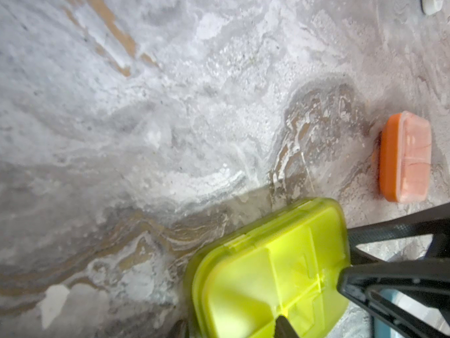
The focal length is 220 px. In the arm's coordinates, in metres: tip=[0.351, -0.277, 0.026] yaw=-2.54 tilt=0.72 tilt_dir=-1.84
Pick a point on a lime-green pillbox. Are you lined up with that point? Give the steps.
Lime-green pillbox: pixel (261, 273)
Going straight down, the gripper lands at: (230, 326)
Offset right in the image ~ 0.009 m
Offset up in the image ~ 0.023 m
Image right, in the arm's axes = (cos(yaw), sin(yaw)) = (cos(-2.54), sin(-2.54)) = (-0.824, -0.566)
Image up, in the arm's axes = (-sin(yaw), cos(yaw)) = (0.566, -0.824)
Move = offset right * image right + offset up * image up = 0.009 * (-0.824, -0.566) + 0.023 * (0.566, -0.824) = (0.006, -0.024) m
Goal = tip + move = (0.351, -0.277) + (0.006, -0.024) = (0.357, -0.301) m
Length of the move = sqrt(0.006**2 + (-0.024)**2) = 0.025 m
Lined up (within 0.02 m)? 0.025 >= 0.02, so no
